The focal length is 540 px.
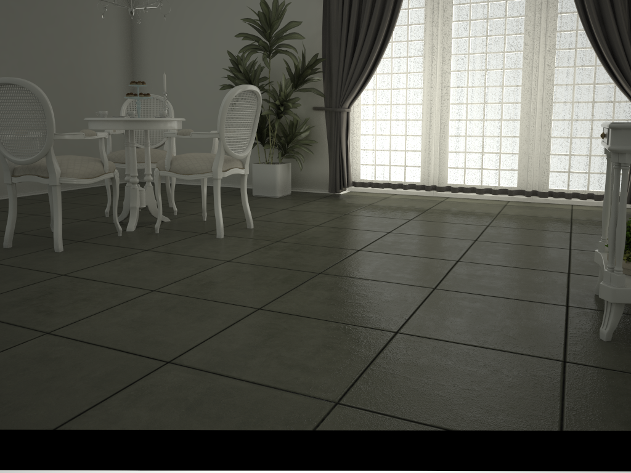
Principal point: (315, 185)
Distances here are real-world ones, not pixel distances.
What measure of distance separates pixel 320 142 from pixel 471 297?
384cm

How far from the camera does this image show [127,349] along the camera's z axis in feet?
6.33

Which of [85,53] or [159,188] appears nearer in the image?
[159,188]

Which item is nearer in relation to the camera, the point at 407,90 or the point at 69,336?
the point at 69,336

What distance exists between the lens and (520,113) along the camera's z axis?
5.18 meters

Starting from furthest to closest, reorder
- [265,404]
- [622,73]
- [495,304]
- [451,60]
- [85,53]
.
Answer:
[85,53]
[451,60]
[622,73]
[495,304]
[265,404]

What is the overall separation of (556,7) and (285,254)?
3511 millimetres

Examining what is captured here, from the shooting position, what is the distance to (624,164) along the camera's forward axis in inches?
75.6

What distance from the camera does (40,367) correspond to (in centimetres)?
179

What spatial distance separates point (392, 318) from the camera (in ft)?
7.33

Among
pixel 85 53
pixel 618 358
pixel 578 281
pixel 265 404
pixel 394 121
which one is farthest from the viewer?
pixel 85 53

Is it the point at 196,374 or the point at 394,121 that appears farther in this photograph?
the point at 394,121

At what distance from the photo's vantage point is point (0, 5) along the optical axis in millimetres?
5548

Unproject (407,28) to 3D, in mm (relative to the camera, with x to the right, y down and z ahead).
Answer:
(937, -1603, 5570)

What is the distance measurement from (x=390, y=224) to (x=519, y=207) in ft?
5.29

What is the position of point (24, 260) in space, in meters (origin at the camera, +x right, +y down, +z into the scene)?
(-1.69, 0.44, 3.15)

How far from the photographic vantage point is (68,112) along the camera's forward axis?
6.35 metres

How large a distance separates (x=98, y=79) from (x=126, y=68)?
1.63ft

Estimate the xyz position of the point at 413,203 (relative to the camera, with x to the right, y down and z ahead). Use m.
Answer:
(0.98, 0.18, 5.40)

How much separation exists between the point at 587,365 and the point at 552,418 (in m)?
0.42

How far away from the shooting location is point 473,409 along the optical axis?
5.01 feet

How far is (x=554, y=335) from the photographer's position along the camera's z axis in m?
2.06

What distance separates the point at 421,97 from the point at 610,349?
3.88 m
